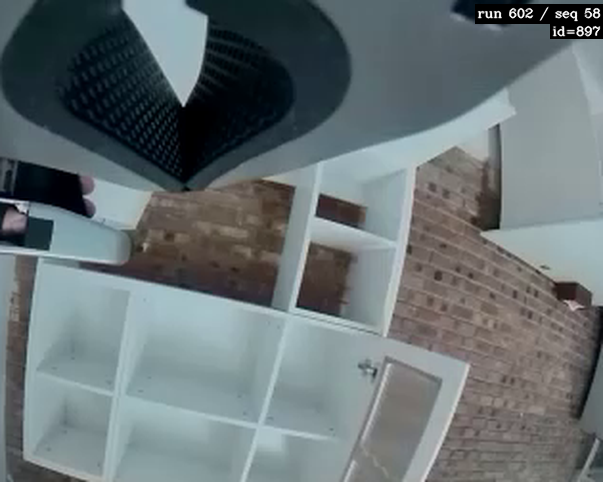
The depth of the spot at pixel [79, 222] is six inches.
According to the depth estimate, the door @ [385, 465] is twenty-three inches from the camera.
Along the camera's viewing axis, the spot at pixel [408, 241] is forty-nine inches out.
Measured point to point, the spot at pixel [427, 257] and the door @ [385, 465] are thirty-four inches apart.
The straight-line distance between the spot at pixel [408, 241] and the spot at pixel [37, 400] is fifty-eight inches.
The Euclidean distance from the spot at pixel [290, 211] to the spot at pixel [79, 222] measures thirty-eight inches.
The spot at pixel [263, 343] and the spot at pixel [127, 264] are twenty-two inches apart.
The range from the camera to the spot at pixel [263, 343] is thirty-five inches.
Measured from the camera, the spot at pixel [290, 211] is forty-three inches away.
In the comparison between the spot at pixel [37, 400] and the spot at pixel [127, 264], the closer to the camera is the spot at pixel [37, 400].
